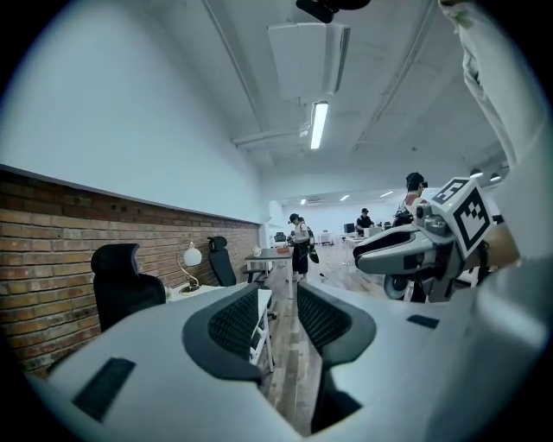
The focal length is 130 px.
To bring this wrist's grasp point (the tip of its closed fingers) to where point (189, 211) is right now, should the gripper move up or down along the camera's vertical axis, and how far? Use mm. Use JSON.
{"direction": "up", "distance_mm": 153}

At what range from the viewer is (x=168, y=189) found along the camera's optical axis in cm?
81.6

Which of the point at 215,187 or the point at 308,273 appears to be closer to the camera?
the point at 215,187

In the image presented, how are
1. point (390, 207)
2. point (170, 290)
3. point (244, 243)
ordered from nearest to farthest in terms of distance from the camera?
point (170, 290)
point (244, 243)
point (390, 207)

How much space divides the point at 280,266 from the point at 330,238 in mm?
2719

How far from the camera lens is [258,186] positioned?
3.380 m

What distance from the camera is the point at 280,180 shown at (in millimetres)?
3533

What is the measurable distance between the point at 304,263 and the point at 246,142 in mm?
2593

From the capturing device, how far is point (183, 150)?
95.0 cm

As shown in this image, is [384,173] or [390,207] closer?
[384,173]

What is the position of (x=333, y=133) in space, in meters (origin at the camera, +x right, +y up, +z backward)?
(1.287, 2.007, -2.499)

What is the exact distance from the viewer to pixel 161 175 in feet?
2.450

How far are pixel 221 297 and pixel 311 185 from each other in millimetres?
3652

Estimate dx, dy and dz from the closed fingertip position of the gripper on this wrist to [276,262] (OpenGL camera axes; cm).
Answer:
(-1.3, -135.9, -424.4)

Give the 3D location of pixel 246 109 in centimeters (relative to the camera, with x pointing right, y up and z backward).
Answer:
(-45.6, 174.6, -163.2)

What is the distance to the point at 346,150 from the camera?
3.195m

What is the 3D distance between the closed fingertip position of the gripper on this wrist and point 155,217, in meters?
1.174

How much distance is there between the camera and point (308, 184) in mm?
3436

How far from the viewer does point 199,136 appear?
44.89 inches

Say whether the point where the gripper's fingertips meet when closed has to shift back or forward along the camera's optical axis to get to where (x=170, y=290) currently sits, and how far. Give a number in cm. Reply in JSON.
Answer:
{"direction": "forward", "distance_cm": 57.8}

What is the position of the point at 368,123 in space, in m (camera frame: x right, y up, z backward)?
(1.961, 2.105, -2.042)

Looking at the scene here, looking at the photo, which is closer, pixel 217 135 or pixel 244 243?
pixel 217 135

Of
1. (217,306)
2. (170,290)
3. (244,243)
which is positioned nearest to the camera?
(217,306)

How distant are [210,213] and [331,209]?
5.209 m

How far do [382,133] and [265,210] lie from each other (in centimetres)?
363.6

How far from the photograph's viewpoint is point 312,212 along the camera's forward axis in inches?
220.00

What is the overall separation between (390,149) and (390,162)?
46.8cm
